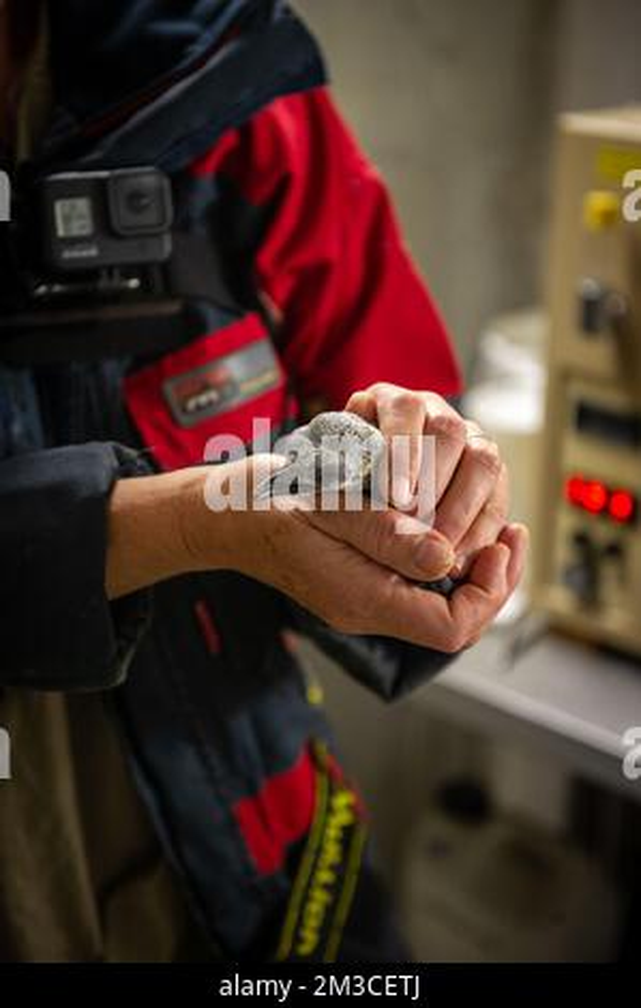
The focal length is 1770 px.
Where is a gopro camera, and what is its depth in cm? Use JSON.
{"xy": [106, 219], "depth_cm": 93.4}
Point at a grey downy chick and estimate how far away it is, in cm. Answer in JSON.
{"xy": [335, 464], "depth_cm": 82.8}
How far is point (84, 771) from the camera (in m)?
1.063
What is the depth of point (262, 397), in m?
1.009
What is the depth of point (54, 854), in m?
1.038
